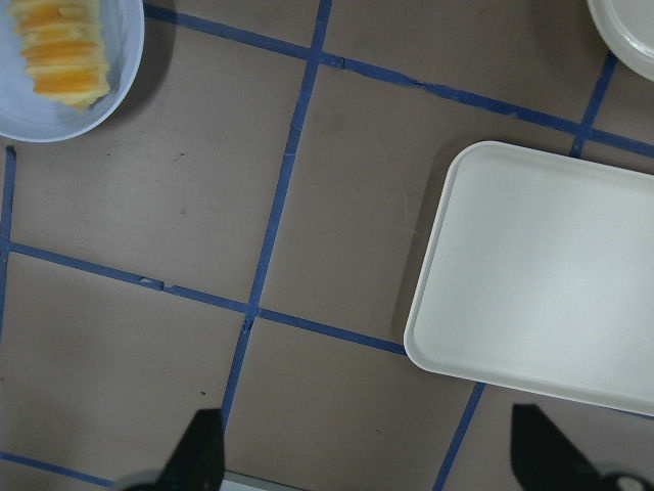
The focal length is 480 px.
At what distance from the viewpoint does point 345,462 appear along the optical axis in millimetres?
501

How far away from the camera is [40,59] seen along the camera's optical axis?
36.5 centimetres

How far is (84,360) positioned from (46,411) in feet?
0.26

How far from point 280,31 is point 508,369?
374 mm

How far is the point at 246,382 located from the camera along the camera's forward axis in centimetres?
48.0

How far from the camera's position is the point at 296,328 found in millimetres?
463

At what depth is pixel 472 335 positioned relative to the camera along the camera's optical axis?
0.46 meters

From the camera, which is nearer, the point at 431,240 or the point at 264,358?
the point at 431,240

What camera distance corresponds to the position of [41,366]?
1.593 feet

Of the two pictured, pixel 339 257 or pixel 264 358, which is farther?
pixel 264 358

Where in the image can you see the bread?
[64,51]

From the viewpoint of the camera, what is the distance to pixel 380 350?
0.47 meters

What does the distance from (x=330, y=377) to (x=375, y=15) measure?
1.093 ft

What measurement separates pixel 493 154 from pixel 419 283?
0.427 feet

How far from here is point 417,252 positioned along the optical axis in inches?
17.22

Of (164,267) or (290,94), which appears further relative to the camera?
(164,267)

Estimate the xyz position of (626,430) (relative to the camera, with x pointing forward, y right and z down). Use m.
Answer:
(0.478, 0.301, 0.187)

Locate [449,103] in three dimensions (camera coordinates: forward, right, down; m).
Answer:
(0.402, 0.102, -0.120)
